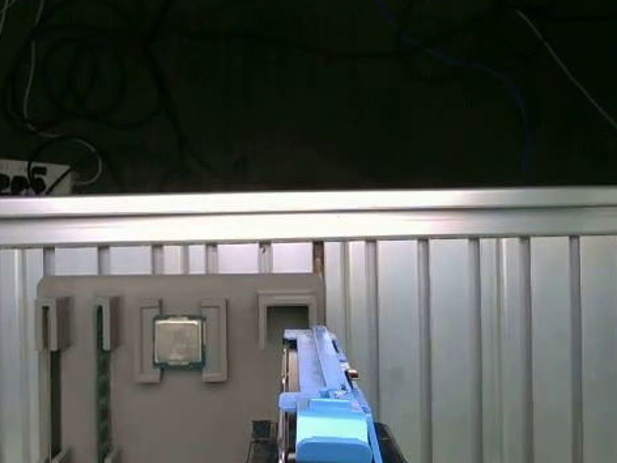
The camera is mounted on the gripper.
<question>checking depth order, the surface at (411, 18) or the surface at (543, 281) nearer the camera? Answer in a sentence.</question>
<answer>The surface at (543, 281) is closest.</answer>
<question>Depth to the surface at (456, 168), please. Round it. Tell me briefly.</question>
<answer>126 centimeters, roughly.</answer>
<question>How far back from the lens is the surface at (113, 325)? Round it. Tell me briefly.</question>
<answer>About 35 centimeters.</answer>
<question>Check whether the surface at (116, 347) lies at a greater depth than the surface at (235, 43).</question>
<answer>No.</answer>
<question>Are the camera and the surface at (357, 192) more than 20 centimeters apart?</question>
<answer>Yes.</answer>
<question>how far the surface at (113, 325) from the surface at (116, 347)
Round it. Tell me briefly.</question>
<answer>Best guess: 2 centimeters.</answer>
